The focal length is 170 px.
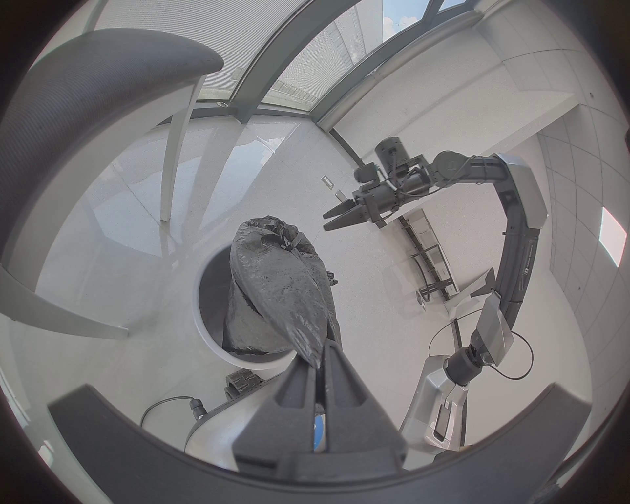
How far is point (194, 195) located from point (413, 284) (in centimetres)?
209.4

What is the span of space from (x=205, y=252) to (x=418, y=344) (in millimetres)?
1708

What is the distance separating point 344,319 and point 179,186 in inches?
33.35

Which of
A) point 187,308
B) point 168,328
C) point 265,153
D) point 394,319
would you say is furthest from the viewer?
point 394,319

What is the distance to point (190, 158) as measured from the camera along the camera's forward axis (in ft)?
1.694

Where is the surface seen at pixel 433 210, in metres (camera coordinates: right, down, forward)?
(1.891, -0.689, 2.330)

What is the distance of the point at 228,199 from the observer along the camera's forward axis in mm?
581

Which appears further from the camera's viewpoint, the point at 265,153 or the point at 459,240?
the point at 459,240

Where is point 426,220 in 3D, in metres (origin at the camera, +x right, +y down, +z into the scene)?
(1.716, -0.510, 2.319)

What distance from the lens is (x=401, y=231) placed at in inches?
96.49

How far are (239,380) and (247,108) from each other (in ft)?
4.116

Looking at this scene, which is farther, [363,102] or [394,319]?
[363,102]

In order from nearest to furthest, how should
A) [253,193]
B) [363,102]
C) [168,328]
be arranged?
[168,328] → [253,193] → [363,102]

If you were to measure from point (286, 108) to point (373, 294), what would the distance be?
1.836 metres

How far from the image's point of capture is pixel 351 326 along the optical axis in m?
0.757

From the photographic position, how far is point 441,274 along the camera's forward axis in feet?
8.960

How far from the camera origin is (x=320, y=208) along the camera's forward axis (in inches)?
40.22

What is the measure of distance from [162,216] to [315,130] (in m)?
2.021

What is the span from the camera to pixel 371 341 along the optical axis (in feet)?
2.672

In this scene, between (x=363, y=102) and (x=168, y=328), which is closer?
(x=168, y=328)

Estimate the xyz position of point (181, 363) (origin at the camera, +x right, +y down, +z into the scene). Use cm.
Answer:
(-31.4, 25.8, 28.5)

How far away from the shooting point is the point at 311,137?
1.544m

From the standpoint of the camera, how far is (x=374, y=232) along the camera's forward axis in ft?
5.029
